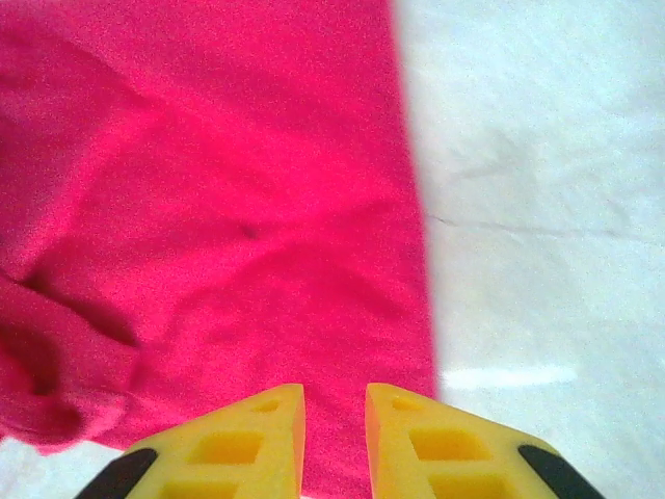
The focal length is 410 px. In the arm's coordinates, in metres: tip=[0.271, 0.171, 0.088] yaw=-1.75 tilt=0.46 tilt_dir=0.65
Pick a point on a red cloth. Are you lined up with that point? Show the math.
Red cloth: pixel (211, 238)
Going straight down, the gripper lands at: (395, 315)
Offset right in the picture ≈ -0.076 m
Offset up in the picture ≈ 0.029 m
Picture right, in the arm's axes = (cos(yaw), sin(yaw)) = (cos(-1.75), sin(-1.75)) = (-0.178, -0.984)
Picture up, in the arm's axes = (-sin(yaw), cos(yaw)) = (0.984, -0.178)
Move = offset right × picture right + offset up × picture up = -0.076 × (-0.178, -0.984) + 0.029 × (0.984, -0.178) = (0.042, 0.070) m
Target = tip + move = (0.271, 0.171) + (0.042, 0.070) = (0.313, 0.241) m
Distance to move = √(0.042² + 0.070²) = 0.082 m
Lined up (within 0.02 m)? 0.082 ≥ 0.02, so no
